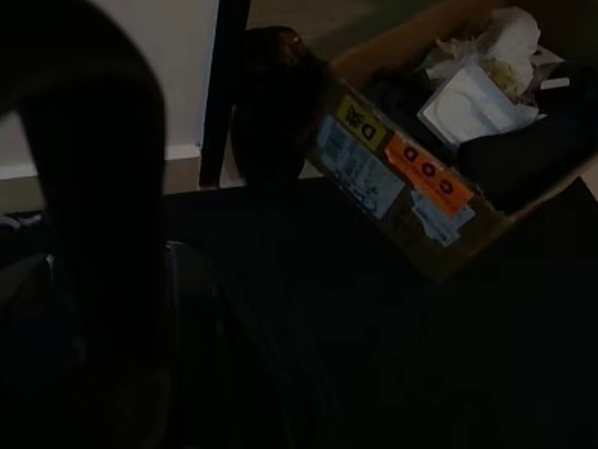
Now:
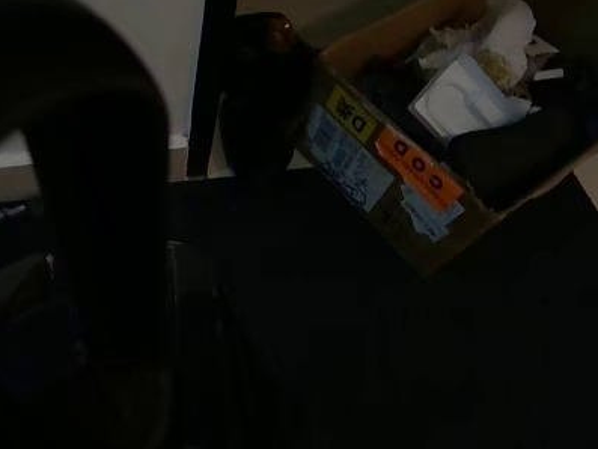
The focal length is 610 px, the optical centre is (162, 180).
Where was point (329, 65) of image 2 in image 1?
[338, 75]
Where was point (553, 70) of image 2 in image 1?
[559, 79]
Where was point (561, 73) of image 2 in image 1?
[566, 81]
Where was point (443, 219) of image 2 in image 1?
[454, 223]
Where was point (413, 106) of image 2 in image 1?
[422, 113]
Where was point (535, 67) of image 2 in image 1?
[541, 76]
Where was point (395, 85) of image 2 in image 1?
[403, 95]
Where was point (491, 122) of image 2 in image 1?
[499, 129]
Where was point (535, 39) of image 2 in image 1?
[540, 50]
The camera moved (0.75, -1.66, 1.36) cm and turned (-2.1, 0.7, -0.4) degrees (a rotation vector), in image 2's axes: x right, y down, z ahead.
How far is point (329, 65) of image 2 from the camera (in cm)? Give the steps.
Same point in image 1: (338, 75)
Lens distortion: small
Without the rotation = (338, 75) rotated by (2.1, -0.7, 0.4) degrees = (332, 53)
Disparity in y = 53 - 65 = -12 px
Pixels from centre = 53 - 180 = -127 px
Depth = (focal length * move down - pixels from centre * move ahead) / disparity = (610 * (-1.66) - (-127) * 1.36) / (-12) = (-1012.6 - (-172.72)) / (-12) = -839.88 / (-12) = 70.0 cm
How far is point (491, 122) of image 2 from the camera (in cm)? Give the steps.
Same point in image 1: (499, 129)
Lens distortion: small
Without the rotation = (499, 129) rotated by (2.1, -0.7, 0.4) degrees = (491, 109)
Disparity in y = 109 - 122 = -13 px
Pixels from centre = 109 - 180 = -71 px
Depth = (focal length * move down - pixels from centre * move ahead) / disparity = (610 * (-1.66) - (-71) * 1.36) / (-13) = (-1012.6 - (-96.56)) / (-13) = -916.04 / (-13) = 70.5 cm
